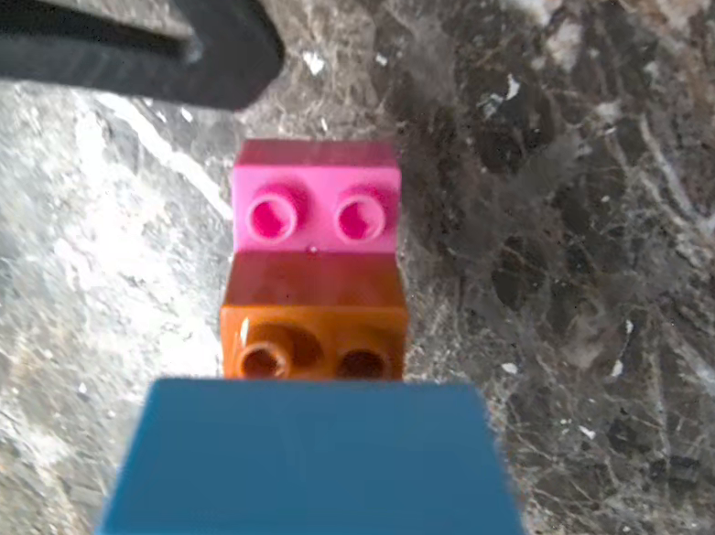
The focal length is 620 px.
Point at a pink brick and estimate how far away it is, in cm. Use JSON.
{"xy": [316, 190], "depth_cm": 11.5}
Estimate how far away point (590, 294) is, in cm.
17.4
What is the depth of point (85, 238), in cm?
19.4
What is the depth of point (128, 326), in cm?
19.9
